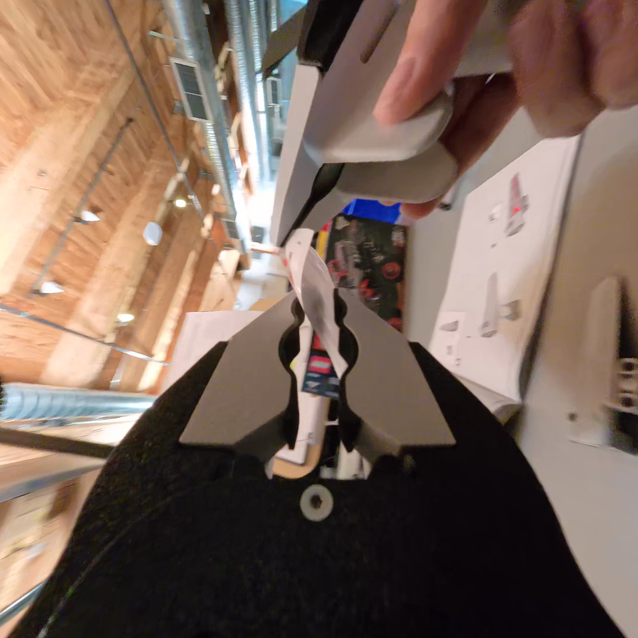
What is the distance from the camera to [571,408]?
14.8 cm

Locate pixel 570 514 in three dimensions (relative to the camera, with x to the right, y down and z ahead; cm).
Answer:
(13.0, 10.1, 13.9)

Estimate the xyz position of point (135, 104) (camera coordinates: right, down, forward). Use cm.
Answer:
(-226.1, -264.1, 329.6)

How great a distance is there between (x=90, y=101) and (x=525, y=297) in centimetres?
373.9

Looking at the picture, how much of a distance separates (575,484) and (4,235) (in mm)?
3164

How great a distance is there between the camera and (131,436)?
0.215ft

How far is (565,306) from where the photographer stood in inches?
6.44

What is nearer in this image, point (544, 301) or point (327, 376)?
point (544, 301)

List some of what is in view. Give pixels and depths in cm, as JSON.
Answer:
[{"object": "sheet", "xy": [312, 276], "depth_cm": 11.7}, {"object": "black set box", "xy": [371, 255], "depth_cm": 45.8}]

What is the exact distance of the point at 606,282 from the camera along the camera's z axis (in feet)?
0.466

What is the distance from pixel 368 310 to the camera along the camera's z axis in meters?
0.116

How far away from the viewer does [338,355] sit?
12.2 cm

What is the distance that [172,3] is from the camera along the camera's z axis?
2615 mm

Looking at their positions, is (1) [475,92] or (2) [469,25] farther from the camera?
(1) [475,92]

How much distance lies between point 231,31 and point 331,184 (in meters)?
6.603

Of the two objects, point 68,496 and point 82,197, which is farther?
point 68,496

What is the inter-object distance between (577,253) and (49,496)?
5.013 meters

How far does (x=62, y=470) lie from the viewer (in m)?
2.399
